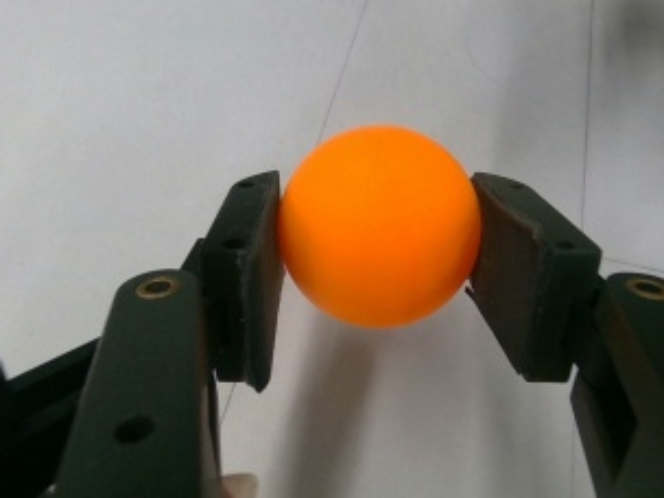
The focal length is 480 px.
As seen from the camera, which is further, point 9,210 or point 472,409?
point 9,210

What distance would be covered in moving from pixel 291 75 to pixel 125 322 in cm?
14.1

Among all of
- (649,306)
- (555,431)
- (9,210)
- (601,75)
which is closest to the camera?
(649,306)

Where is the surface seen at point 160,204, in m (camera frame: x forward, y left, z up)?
(0.157, 0.056, 0.015)

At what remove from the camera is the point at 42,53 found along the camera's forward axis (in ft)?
0.618

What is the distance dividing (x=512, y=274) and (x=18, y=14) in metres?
0.224

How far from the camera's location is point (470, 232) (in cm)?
8.1

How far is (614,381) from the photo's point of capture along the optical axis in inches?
2.41

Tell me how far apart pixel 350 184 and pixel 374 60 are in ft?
0.422

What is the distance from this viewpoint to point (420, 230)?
0.242 ft

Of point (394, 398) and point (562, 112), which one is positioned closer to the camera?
point (394, 398)

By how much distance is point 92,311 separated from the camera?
0.141m

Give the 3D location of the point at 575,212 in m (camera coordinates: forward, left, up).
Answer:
(0.155, -0.081, 0.012)

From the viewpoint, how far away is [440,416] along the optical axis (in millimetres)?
127

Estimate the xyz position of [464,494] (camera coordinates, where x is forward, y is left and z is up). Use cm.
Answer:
(11.8, -3.4, -6.2)

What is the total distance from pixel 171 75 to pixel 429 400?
0.492ft

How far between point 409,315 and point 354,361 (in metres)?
0.059

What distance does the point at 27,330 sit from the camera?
138mm

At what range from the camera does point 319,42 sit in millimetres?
191

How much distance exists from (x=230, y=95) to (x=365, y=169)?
119mm

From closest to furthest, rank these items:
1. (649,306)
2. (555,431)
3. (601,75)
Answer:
(649,306), (555,431), (601,75)

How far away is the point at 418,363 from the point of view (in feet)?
0.437

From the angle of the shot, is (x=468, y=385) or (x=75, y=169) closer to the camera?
(x=468, y=385)
